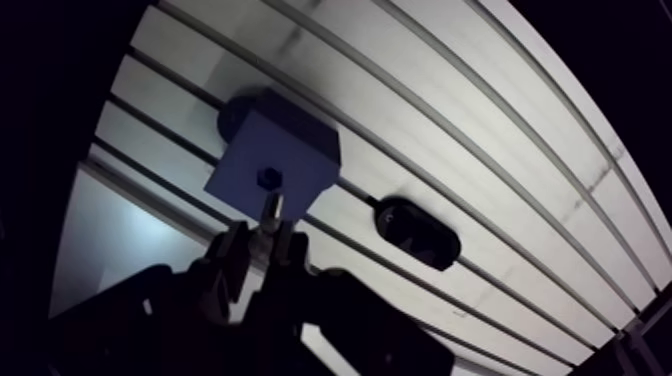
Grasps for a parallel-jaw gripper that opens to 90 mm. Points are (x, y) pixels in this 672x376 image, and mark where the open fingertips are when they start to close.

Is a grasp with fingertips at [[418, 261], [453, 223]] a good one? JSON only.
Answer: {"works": true}

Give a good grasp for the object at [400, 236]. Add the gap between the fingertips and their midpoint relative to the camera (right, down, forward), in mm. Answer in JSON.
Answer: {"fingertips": [[405, 258], [427, 208]], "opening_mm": 62, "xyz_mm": [83, 35, 370]}

